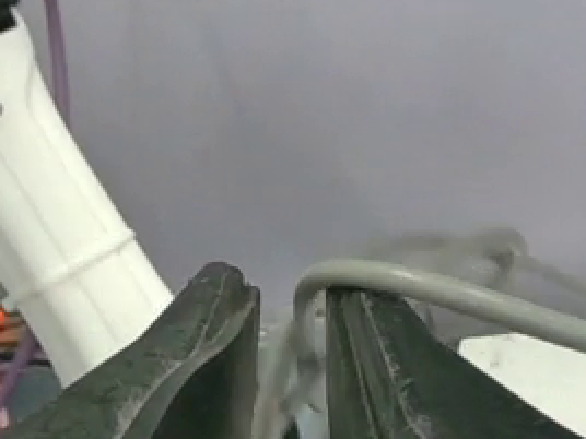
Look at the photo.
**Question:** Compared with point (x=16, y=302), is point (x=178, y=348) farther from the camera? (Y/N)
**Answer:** N.

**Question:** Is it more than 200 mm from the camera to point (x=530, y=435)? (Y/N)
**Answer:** N.

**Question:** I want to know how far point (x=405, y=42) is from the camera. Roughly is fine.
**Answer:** ~621 mm.

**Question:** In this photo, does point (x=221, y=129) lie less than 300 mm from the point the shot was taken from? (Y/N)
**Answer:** N.

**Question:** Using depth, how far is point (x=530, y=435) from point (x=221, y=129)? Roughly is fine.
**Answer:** ~625 mm.

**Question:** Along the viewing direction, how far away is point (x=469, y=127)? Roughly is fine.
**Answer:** ~638 mm.

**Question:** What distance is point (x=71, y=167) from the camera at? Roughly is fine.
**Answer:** ~406 mm.

